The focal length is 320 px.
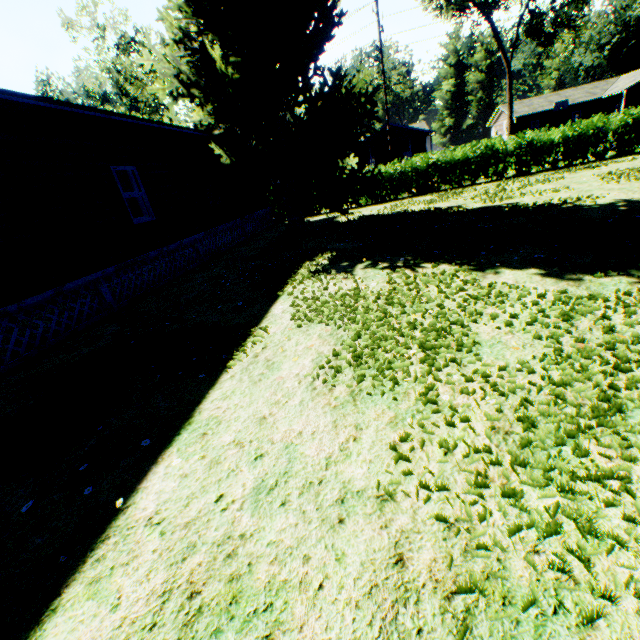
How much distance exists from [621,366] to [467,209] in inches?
409

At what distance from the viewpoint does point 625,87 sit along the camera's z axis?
124 feet

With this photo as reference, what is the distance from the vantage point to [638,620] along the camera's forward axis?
148 centimetres

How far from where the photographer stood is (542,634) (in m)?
1.50

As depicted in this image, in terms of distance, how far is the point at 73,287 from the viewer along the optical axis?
24.8 feet

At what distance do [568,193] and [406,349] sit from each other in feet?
37.1

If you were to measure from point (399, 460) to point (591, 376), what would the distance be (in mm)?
1938

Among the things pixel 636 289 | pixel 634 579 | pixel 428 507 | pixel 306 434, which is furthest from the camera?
pixel 636 289

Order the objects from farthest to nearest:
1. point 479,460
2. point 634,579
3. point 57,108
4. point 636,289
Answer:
point 57,108, point 636,289, point 479,460, point 634,579

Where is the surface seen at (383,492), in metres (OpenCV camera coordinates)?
(0.46, 1.25, 2.31)

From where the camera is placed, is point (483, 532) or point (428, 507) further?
point (428, 507)

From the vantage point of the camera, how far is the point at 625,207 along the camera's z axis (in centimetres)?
797

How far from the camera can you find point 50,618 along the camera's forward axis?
6.53 feet

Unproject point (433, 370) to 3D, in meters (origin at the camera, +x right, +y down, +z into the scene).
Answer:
(1.24, 0.55, 3.51)

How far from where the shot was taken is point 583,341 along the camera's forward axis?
340 centimetres

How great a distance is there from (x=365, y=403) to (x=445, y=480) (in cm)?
108

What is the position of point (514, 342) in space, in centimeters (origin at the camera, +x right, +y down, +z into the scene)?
(224, 26, 368)

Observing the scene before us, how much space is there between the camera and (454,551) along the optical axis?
6.19 ft

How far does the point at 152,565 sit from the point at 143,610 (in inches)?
10.4

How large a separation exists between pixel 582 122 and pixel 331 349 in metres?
23.4

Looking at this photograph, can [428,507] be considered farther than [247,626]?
Yes

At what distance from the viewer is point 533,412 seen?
106 inches

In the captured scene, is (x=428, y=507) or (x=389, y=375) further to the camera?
(x=389, y=375)
